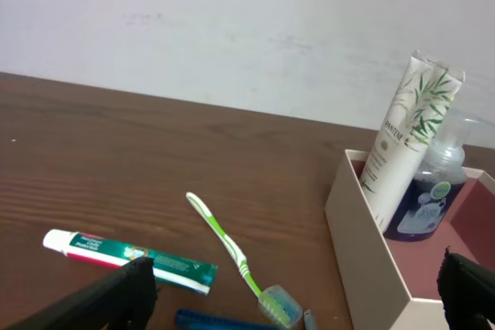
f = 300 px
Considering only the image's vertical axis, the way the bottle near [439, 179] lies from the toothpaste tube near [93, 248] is up.
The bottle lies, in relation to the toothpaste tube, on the right side of it in the image.
